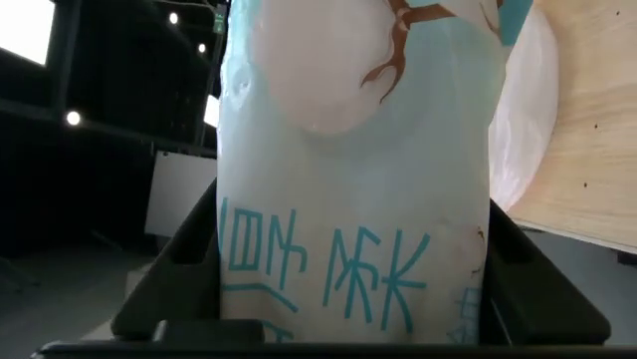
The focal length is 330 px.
Which of pixel x=607, y=276 and pixel x=407, y=102 is at the front, depth-wise?
=> Pixel x=407, y=102 is in front.
Between pixel x=432, y=323 and pixel x=620, y=301, how much farther out is the latter? Report lengths in cm. No need to be exact.
=> 102 centimeters more distance.
How far off is pixel x=564, y=174 from whoever took this picture? Report lengths in cm. No need to be exact.
=> Around 31 centimeters.
Distance, pixel x=564, y=174 to pixel x=621, y=114? Report lengths in cm. No need to be exact.
=> That's roughly 7 centimeters.
